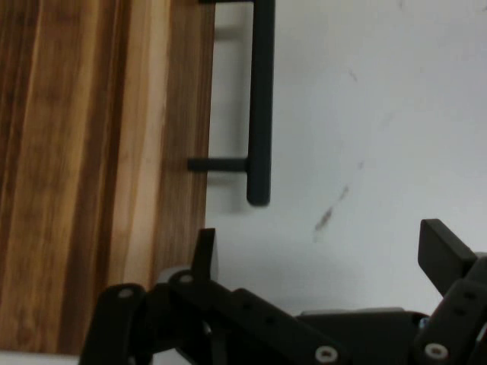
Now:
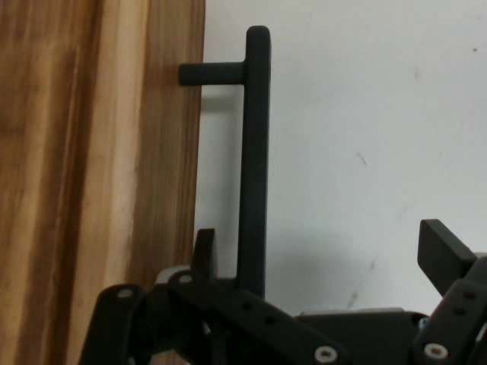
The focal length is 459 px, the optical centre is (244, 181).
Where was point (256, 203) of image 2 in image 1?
[264, 99]
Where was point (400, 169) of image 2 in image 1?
[386, 85]
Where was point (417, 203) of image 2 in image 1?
[399, 112]
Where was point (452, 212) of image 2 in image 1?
[429, 118]
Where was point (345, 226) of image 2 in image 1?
[339, 133]
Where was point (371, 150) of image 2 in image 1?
[361, 70]
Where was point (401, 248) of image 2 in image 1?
[385, 149]
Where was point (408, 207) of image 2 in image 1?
[392, 116]
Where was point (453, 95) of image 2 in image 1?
[431, 23]
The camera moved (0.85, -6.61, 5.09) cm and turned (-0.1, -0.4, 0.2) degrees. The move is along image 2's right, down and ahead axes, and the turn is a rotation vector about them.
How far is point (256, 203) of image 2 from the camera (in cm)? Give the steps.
Match in image 1: (264, 99)
Lens distortion: small
Corrected for the turn = (264, 99) rotated by (0.1, 0.4, -0.2) degrees = (267, 98)
Shift in y = 98 - 203 = -105 px
Pixels from centre = 98 - 181 = -83 px
Depth = (focal length · move down - pixels from centre · move ahead) / shift = (459 · (-6.61) - (-83) · 5.09) / (-105) = (-3033.99 - (-422.47)) / (-105) = -2611.52 / (-105) = 24.9 cm
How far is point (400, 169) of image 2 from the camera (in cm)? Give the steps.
Match in image 1: (386, 85)
Lens distortion: small
Corrected for the turn = (386, 85) rotated by (0.1, 0.4, -0.2) degrees = (389, 83)
Shift in y = 83 - 169 = -86 px
Pixels from centre = 83 - 181 = -98 px
Depth = (focal length · move down - pixels from centre · move ahead) / shift = (459 · (-6.61) - (-98) · 5.09) / (-86) = (-3033.99 - (-498.82)) / (-86) = -2535.17 / (-86) = 29.5 cm
